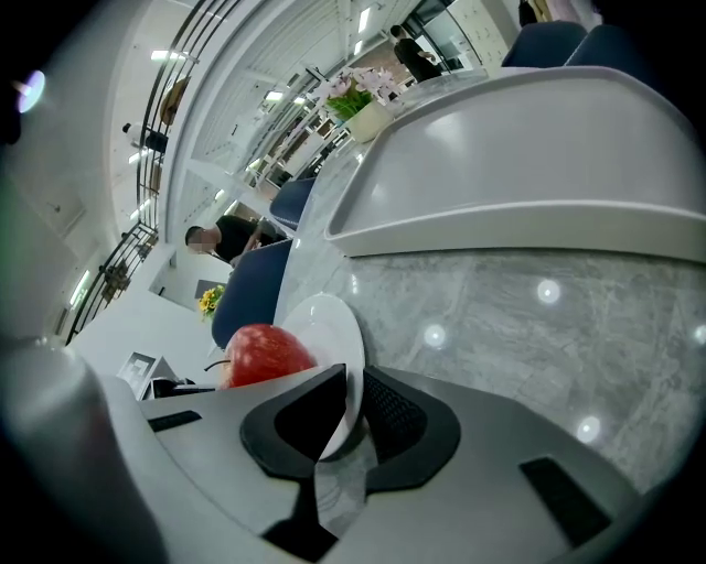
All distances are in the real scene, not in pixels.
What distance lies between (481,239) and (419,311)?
5.6 centimetres

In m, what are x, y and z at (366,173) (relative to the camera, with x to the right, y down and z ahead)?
(0.017, -0.155, 0.201)

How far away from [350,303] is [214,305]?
3.290ft

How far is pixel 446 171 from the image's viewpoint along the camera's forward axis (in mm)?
115

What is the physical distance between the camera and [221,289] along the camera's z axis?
0.86 m

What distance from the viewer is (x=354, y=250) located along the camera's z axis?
153 millimetres

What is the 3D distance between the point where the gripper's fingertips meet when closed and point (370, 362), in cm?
1.8

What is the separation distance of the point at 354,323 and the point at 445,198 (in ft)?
0.38

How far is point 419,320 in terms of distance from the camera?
9.8 cm

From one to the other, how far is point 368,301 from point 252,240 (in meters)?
1.39

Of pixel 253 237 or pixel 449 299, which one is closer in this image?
pixel 449 299

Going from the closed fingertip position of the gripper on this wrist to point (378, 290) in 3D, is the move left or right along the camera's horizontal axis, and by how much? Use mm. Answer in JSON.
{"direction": "right", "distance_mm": 27}

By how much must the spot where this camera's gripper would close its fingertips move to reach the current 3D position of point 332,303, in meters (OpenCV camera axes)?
(-0.012, -0.038, 0.039)

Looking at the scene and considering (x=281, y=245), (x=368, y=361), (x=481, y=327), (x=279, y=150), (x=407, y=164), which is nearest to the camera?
(x=481, y=327)

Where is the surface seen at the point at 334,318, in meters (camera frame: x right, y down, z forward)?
(-0.016, 0.027, 0.139)

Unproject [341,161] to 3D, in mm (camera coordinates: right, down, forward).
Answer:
(-39, -396, 452)

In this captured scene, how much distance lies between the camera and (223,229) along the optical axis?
107.4 cm

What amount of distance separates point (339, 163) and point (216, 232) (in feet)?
3.86

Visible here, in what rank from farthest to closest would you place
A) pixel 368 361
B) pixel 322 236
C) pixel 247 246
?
pixel 247 246 → pixel 322 236 → pixel 368 361

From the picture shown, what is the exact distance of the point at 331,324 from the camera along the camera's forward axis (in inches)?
5.49

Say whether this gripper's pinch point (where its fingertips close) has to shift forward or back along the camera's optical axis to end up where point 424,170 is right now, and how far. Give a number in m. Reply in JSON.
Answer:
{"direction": "forward", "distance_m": 0.029}

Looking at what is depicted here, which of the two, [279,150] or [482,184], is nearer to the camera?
[482,184]

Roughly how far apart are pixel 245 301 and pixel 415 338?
1.281 ft

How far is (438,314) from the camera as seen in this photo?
0.09 metres

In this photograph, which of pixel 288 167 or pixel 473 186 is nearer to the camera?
pixel 473 186

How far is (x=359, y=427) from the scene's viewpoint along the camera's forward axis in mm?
95

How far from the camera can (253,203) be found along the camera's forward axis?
7.571ft
